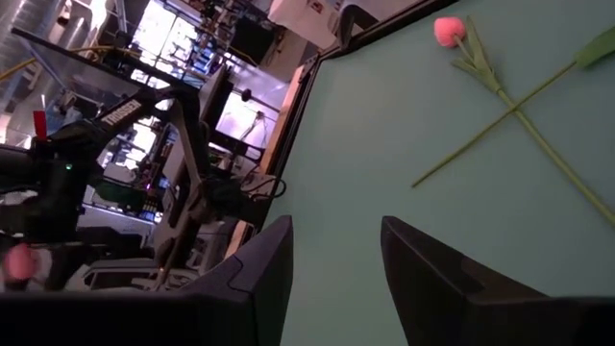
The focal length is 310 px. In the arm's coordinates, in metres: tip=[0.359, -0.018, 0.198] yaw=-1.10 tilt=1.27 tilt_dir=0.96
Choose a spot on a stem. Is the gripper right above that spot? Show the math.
Stem: at (567, 68)
Where the gripper would land: (596, 312)
Error right in the picture ≈ 0.067 m (measured in the arm's xy plane; from this camera angle, the point appears left of the landing spot)
Error up in the picture ≈ 0.187 m
Picture right, in the arm's axes = (cos(yaw), sin(yaw)) = (cos(-1.10), sin(-1.10)) = (0.454, -0.891)
Picture up, in the arm's axes = (-sin(yaw), cos(yaw)) = (0.891, 0.454)
Move = error right × picture right + error up × picture up = 0.067 × (0.454, -0.891) + 0.187 × (0.891, 0.454) = (0.197, 0.025) m
Target = tip + move = (0.359, -0.018) + (0.197, 0.025) = (0.556, 0.007) m
Distance to move = √(0.197² + 0.025²) = 0.199 m
Lined up (within 0.02 m)? 0.199 ≥ 0.02, so no
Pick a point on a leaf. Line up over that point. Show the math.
Leaf: at (592, 57)
Where the gripper would land: (596, 312)
Error right in the picture ≈ 0.083 m
Error up in the picture ≈ 0.179 m
Picture right, in the arm's axes = (cos(yaw), sin(yaw)) = (cos(-1.10), sin(-1.10)) = (0.454, -0.891)
Picture up, in the arm's axes = (-sin(yaw), cos(yaw)) = (0.891, 0.454)
Move = error right × picture right + error up × picture up = 0.083 × (0.454, -0.891) + 0.179 × (0.891, 0.454) = (0.197, 0.007) m
Target = tip + move = (0.359, -0.018) + (0.197, 0.007) = (0.556, -0.011) m
Distance to move = √(0.197² + 0.007²) = 0.197 m
Lined up to begin with (within 0.02 m)? 0.197 ≥ 0.02, so no
